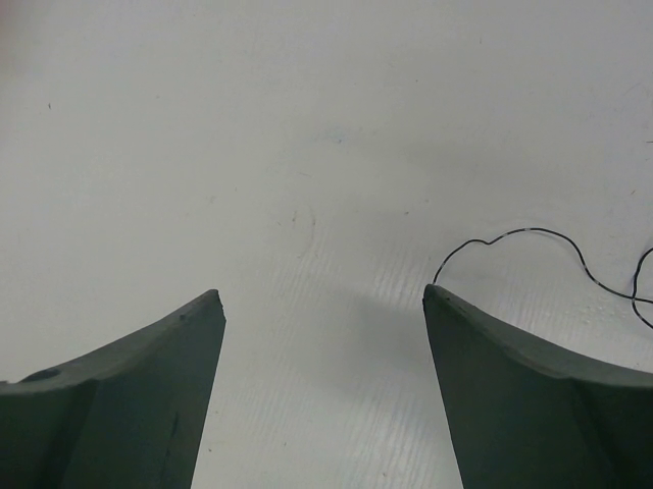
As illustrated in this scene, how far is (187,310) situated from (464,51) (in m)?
0.27

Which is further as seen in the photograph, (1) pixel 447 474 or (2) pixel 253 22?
(2) pixel 253 22

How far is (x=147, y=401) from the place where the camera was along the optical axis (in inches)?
3.40

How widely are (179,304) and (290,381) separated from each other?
0.377ft

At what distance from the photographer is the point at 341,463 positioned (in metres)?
0.28

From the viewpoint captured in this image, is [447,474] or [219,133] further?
[219,133]

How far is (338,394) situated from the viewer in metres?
0.28

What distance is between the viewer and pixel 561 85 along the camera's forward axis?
0.872ft

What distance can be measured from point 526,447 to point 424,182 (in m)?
0.23

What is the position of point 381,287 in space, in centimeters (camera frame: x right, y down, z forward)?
(3.8, 2.7, 28.3)

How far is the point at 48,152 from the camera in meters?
0.40

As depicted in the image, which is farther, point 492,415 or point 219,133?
point 219,133

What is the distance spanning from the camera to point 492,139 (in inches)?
10.80

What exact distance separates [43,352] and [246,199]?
0.803ft

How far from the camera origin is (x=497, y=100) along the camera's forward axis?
277 mm

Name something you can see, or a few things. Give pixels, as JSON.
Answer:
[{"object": "thin black wire", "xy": [534, 229]}]

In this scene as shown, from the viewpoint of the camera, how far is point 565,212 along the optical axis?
10.03 inches

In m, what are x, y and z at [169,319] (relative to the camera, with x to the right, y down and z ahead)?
(-0.045, 0.020, 0.112)
